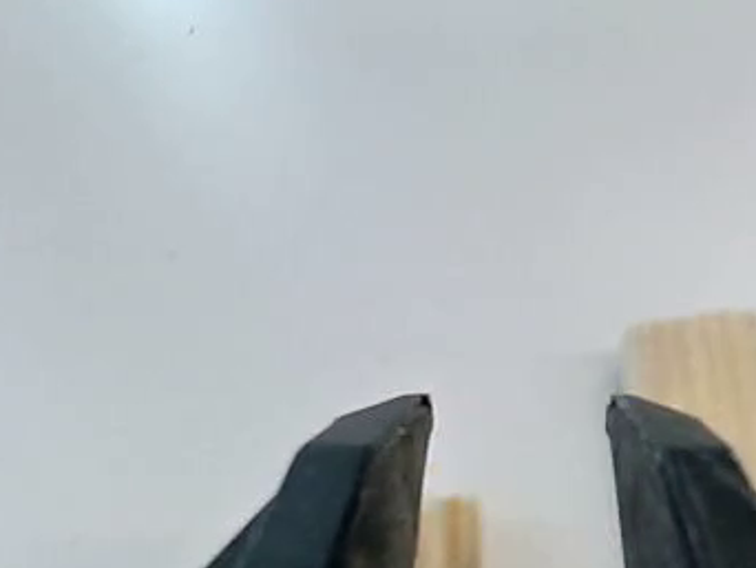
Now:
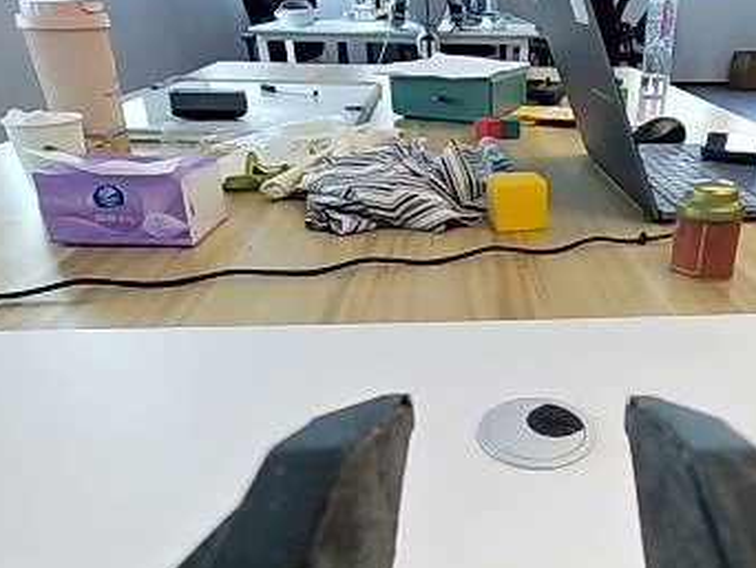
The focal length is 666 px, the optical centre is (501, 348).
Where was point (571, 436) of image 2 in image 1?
out of view
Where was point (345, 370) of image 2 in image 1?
[585, 18]
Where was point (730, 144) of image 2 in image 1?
out of view
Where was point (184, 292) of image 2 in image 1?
out of view
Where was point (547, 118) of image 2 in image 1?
out of view
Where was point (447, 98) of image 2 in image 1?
out of view
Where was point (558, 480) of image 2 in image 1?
out of view
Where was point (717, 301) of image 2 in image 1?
out of view
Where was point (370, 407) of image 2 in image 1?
on the gripper
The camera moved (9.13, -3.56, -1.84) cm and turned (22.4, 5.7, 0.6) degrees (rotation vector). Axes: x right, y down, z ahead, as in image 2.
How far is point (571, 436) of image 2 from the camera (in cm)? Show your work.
Match in image 1: out of view, so can't triangulate
Depth by eye ≈ 32.4 cm
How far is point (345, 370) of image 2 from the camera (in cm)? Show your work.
Match in image 1: (585, 18)
Lens distortion: small
Corrected for the turn = (585, 18) rotated by (-22.4, -5.7, -0.6) degrees = (511, 303)
Parallax in x = 511 − 345 = 166 px
Pixels from centre = 511 − 501 = 10 px
Depth = (focal length × move right − pixels from centre × move ahead) / parallax = (666 × 9.13 − 10 × (-1.84)) / 166 = (6080.58 − (-18.4)) / 166 = 6098.98 / 166 = 36.7 cm
